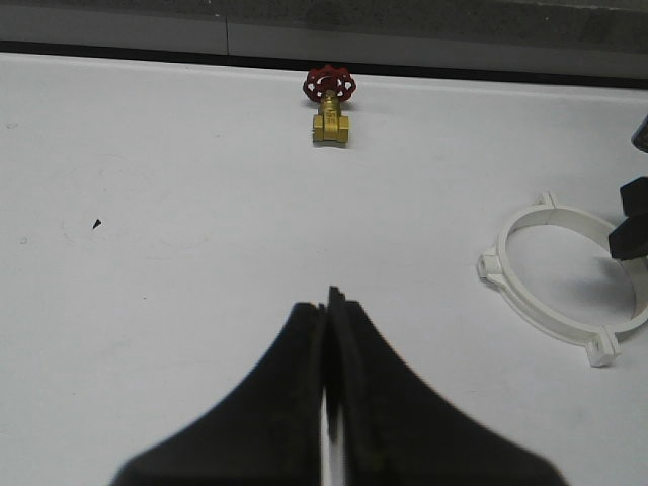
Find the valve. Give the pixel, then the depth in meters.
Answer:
[331,106], 0.479 meters

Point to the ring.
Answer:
[552, 318]

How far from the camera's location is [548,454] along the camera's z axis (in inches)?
12.14

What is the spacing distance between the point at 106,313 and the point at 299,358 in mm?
293

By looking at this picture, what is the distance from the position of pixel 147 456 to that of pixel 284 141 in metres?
0.430

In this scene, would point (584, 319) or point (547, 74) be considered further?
point (547, 74)

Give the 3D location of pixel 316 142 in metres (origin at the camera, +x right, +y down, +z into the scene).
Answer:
(-0.008, -0.076, 0.480)

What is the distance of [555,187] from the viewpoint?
1.530ft

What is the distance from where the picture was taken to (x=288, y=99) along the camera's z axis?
0.520 m

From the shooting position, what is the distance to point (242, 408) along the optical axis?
0.244ft

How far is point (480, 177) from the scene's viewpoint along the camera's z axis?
1.533 feet

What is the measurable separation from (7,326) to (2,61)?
1.064 ft

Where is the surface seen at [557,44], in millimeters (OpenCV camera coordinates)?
(252, -191, 543)

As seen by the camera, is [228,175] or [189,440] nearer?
[189,440]

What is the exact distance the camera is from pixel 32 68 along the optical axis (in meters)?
0.515

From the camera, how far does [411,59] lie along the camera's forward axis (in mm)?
560

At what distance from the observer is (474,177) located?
18.37 inches

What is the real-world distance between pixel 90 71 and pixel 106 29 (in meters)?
0.047

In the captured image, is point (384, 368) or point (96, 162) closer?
point (384, 368)
